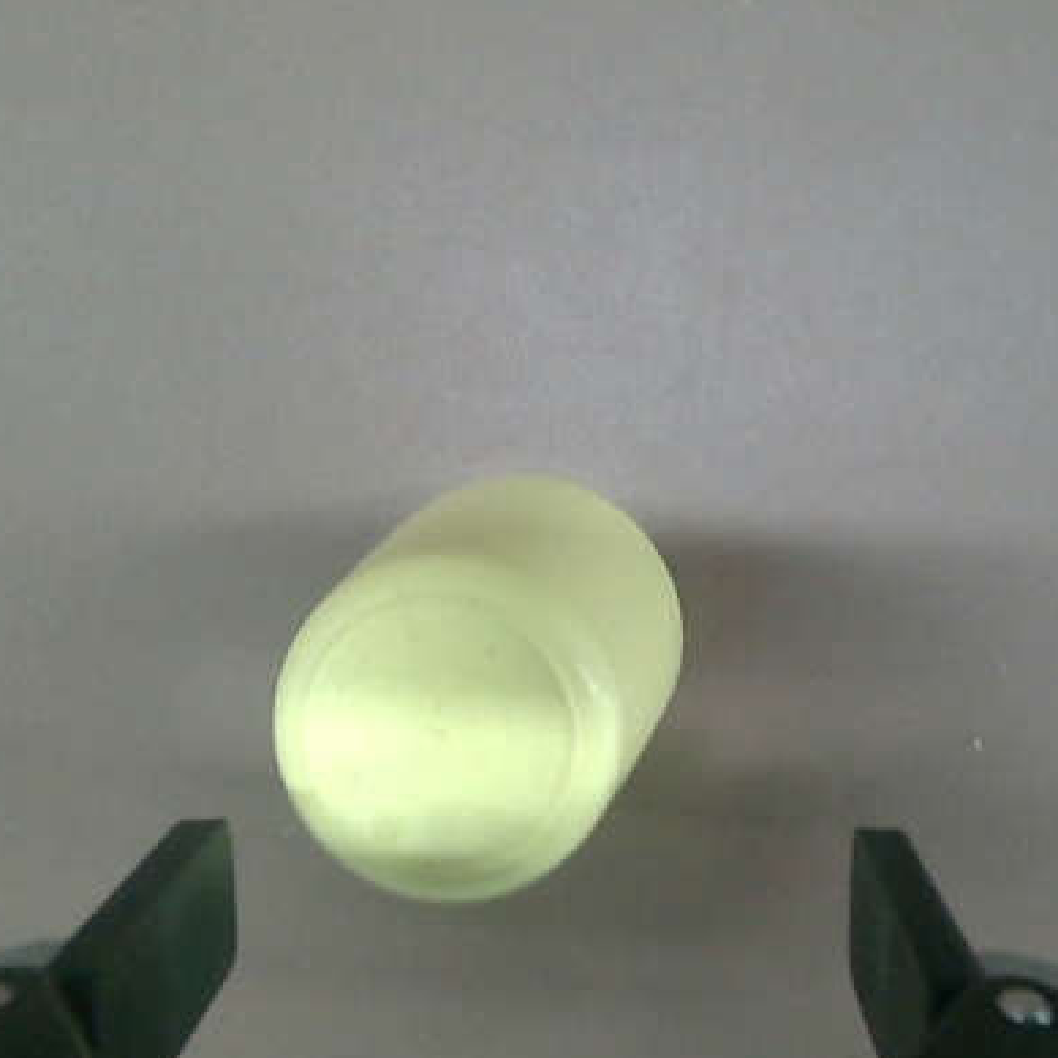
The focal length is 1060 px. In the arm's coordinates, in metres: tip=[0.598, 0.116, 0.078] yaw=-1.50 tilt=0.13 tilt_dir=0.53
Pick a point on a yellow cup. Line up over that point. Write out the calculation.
Yellow cup: pixel (471, 692)
Where the gripper would land: (552, 855)
Offset right in the image ≈ -0.011 m
Offset up in the image ≈ 0.026 m
Image right, in the arm's axes = (cos(yaw), sin(yaw)) = (cos(-1.50), sin(-1.50)) = (0.071, -0.997)
Image up, in the arm's axes = (-sin(yaw), cos(yaw)) = (0.997, 0.071)
Move = offset right · image right + offset up · image up = -0.011 · (0.071, -0.997) + 0.026 · (0.997, 0.071) = (0.025, 0.013) m
Target = tip + move = (0.598, 0.116) + (0.025, 0.013) = (0.623, 0.129) m
Length of the move = √(0.025² + 0.013²) = 0.028 m
Lined up before moving (within 0.02 m)? 0.028 ≥ 0.02, so no
